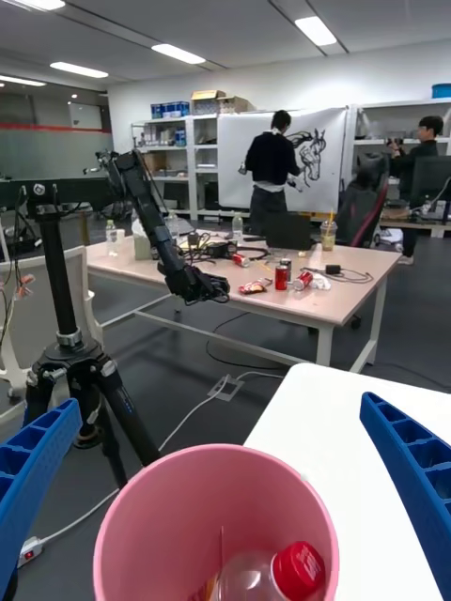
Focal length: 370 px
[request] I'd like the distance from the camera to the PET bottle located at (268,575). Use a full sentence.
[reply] From the lens, the PET bottle located at (268,575) is about 0.274 meters away.
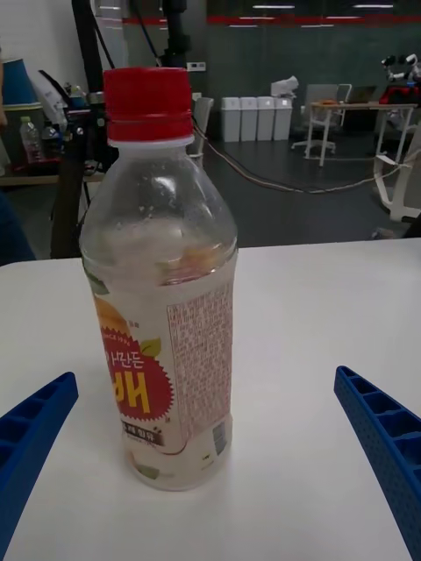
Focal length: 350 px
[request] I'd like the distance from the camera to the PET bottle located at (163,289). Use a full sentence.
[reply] From the lens, the PET bottle located at (163,289) is about 0.127 meters away.
